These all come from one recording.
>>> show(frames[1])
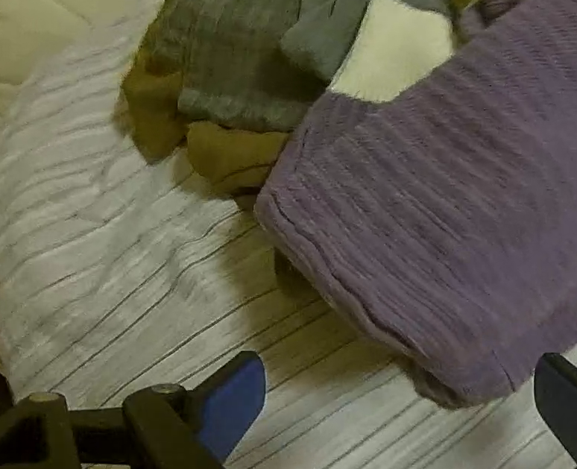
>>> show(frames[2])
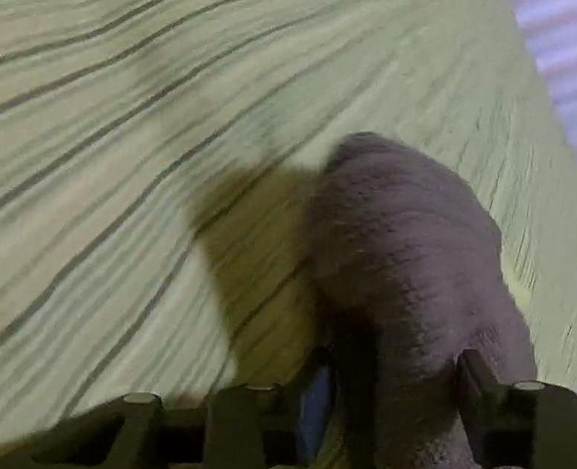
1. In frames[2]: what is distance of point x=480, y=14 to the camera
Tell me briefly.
Looking through the camera, point x=480, y=14 is about 75.1 cm away.
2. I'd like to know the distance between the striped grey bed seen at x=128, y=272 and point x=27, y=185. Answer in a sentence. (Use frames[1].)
Going straight from the striped grey bed seen at x=128, y=272 to point x=27, y=185 covers 12.8 cm.
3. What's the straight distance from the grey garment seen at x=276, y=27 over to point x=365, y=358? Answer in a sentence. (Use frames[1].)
A string stretched from the grey garment seen at x=276, y=27 to point x=365, y=358 would measure 21.9 cm.
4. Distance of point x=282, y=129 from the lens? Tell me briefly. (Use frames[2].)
The distance from the camera to point x=282, y=129 is 19.5 cm.
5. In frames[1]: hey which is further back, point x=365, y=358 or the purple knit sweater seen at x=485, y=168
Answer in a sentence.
Checking point x=365, y=358 against the purple knit sweater seen at x=485, y=168, the farther from the camera turns out to be point x=365, y=358.
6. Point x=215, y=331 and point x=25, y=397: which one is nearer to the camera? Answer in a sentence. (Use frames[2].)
The nearer to the camera, of point x=215, y=331 and point x=25, y=397, is point x=25, y=397.
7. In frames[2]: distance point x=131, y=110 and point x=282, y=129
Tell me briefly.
The 3D distance between point x=131, y=110 and point x=282, y=129 comes to 6.7 cm.
